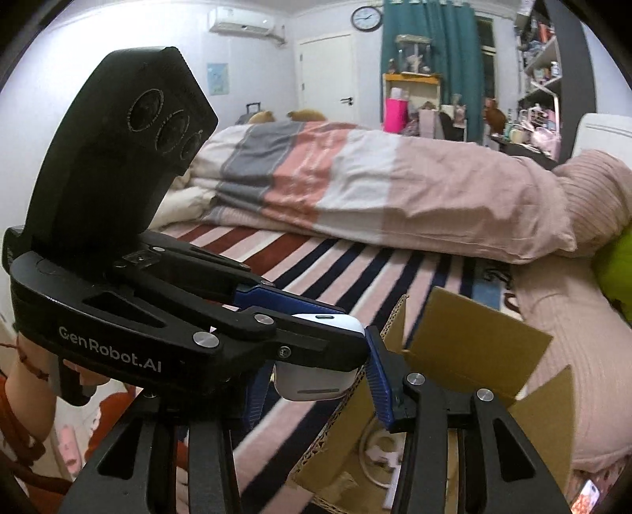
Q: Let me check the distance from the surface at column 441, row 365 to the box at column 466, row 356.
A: 0.027 m
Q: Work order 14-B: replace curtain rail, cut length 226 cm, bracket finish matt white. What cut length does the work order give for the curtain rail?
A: The cut length is 226 cm.
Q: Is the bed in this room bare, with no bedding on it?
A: No, the bed has bedding on it.
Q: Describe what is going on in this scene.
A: A black and blue gripper holds a small white and grey object near a cardboard box on a bed with striped bedding. Behind it is a bedroom with white walls, a door, a round wall clock, an air conditioner and a teal curtain. Part of a person's arm can be seen at the left.
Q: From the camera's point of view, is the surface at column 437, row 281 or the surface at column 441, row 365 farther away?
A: the surface at column 437, row 281
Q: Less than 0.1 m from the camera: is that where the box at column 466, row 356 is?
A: nope
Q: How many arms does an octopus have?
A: Eight arms
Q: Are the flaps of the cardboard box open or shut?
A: Open
